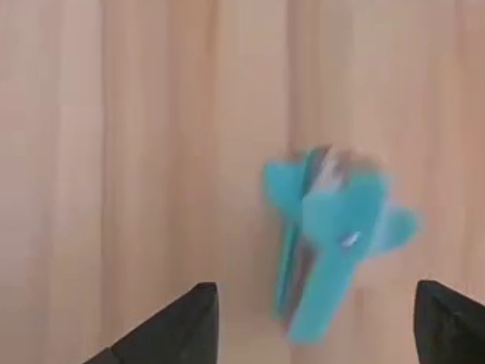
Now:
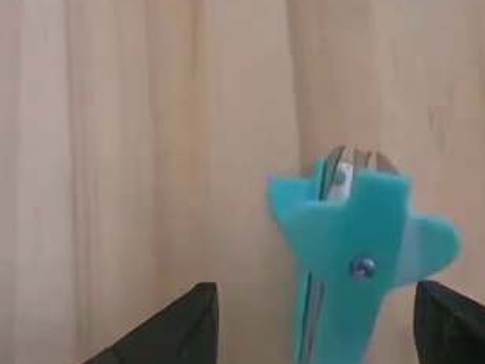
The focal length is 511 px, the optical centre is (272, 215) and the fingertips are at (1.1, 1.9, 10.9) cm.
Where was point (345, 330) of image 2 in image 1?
[326, 287]
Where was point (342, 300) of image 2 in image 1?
[327, 265]
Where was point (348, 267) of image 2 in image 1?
[335, 241]
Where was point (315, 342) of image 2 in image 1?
[302, 296]
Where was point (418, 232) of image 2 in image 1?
[388, 217]
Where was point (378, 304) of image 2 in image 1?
[352, 271]
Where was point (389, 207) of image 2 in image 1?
[371, 197]
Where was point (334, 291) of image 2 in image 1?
[322, 258]
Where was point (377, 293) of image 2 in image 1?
[352, 263]
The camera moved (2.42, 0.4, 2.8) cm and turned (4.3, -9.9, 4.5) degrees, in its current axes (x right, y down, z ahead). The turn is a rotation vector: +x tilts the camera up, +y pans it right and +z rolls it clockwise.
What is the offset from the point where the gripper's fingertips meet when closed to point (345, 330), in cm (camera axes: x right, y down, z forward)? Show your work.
Same point in image 1: (326, 287)
Lens distortion: small
Without the rotation = (326, 287) rotated by (-4.3, 9.9, -4.5) degrees = (427, 322)
Shift in x = 427 - 345 = 82 px
Pixels from centre = 427 - 272 = 155 px
Depth = (focal length * move right - pixels from centre * move ahead) / shift = (511 * 2.42 - 155 * 2.8) / 82 = (1236.62 - 434) / 82 = 802.62 / 82 = 9.8 cm
Right of the camera = (x - centre x) * depth / focal length = (345 - 272) * 9.8 / 511 = 1.4 cm
Down from the camera = (y - centre y) * depth / focal length = (330 - 215) * 9.8 / 511 = 2.2 cm
Offset = (right, down, depth) - fingertips = (1.4, 2.2, 9.8) - (1.1, 1.9, 10.9) = (0.3, 0.3, -1.1) cm
If I closed now, would that point be between the fingertips? yes
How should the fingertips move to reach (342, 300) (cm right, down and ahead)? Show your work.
Same point in image 1: (327, 265)
Lens distortion: small
Without the rotation = (327, 265) rotated by (-4.3, 9.9, -4.5) degrees = (425, 298)
Shift in x = 425 - 342 = 83 px
Pixels from centre = 425 - 272 = 153 px
Depth = (focal length * move right - pixels from centre * move ahead) / shift = (511 * 2.42 - 153 * 2.8) / 83 = (1236.62 - 428.4) / 83 = 808.22 / 83 = 9.7 cm
Right of the camera = (x - centre x) * depth / focal length = (342 - 272) * 9.7 / 511 = 1.3 cm
Down from the camera = (y - centre y) * depth / focal length = (300 - 215) * 9.7 / 511 = 1.6 cm
Offset = (right, down, depth) - fingertips = (1.3, 1.6, 9.7) - (1.1, 1.9, 10.9) = (0.2, -0.3, -1.2) cm
If I closed now, would that point be between the fingertips? yes
